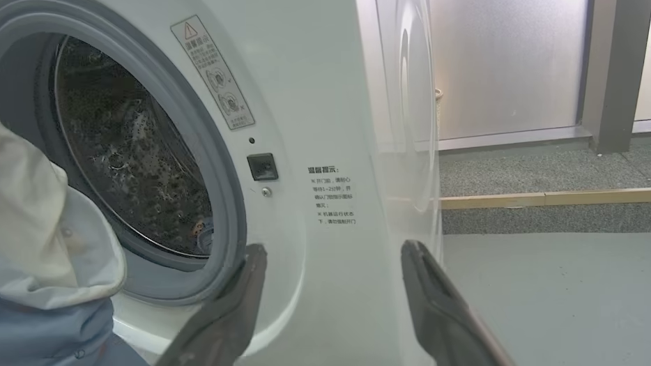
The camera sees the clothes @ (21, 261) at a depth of 8.2 inches.
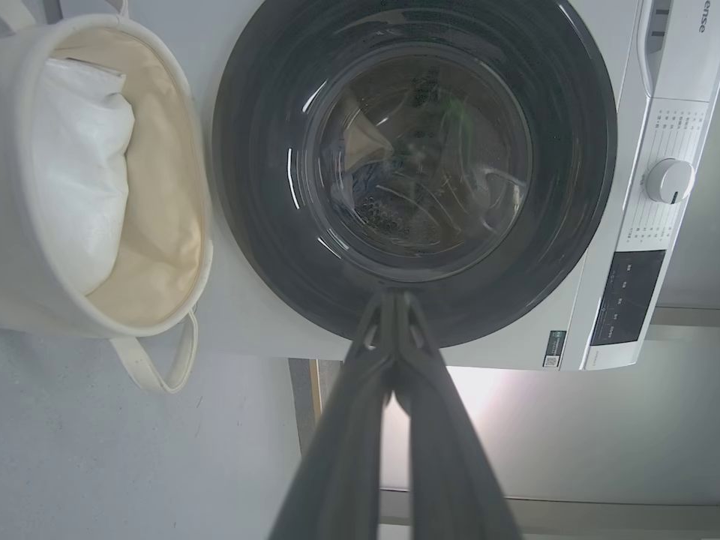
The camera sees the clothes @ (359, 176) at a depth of 23.9 inches.
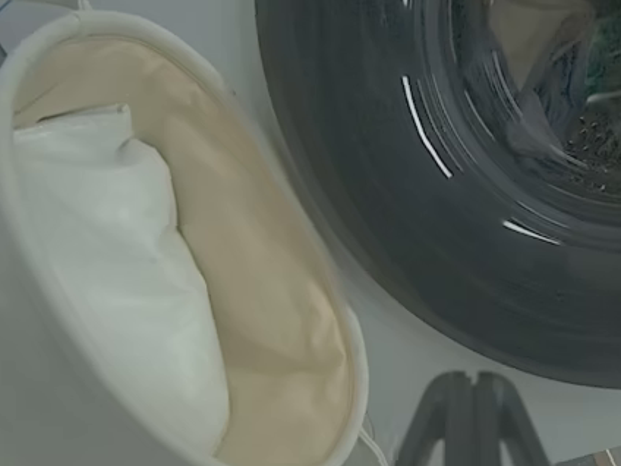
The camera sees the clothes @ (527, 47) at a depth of 22.8 inches.
